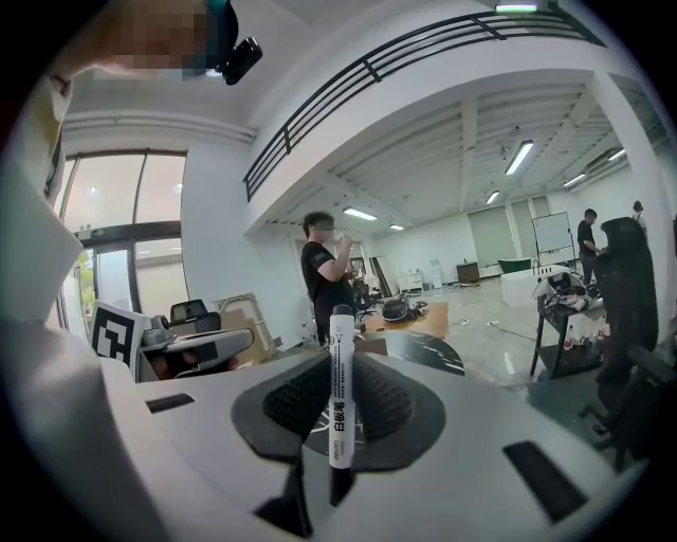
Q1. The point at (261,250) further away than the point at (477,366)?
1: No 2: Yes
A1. 2: Yes

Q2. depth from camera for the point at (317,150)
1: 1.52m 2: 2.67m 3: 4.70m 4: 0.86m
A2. 1: 1.52m

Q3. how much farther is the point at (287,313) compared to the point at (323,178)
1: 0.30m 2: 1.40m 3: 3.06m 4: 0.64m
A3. 2: 1.40m

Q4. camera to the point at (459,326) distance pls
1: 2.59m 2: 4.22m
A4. 1: 2.59m

